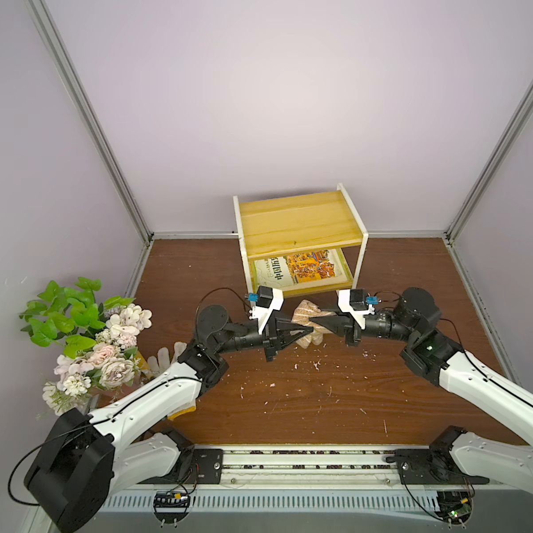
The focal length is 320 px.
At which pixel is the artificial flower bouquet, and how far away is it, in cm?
(99, 331), 66.1 cm
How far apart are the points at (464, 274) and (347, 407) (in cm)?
68.8
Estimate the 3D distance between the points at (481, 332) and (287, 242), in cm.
68.7
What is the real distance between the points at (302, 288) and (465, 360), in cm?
42.7
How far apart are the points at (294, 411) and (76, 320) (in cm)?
55.2
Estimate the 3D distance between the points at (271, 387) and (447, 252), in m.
0.806
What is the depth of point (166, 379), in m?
0.547
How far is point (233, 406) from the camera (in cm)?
85.0
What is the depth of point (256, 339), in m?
0.630
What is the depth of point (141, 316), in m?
0.698
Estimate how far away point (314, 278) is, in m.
0.888
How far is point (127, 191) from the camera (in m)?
1.091
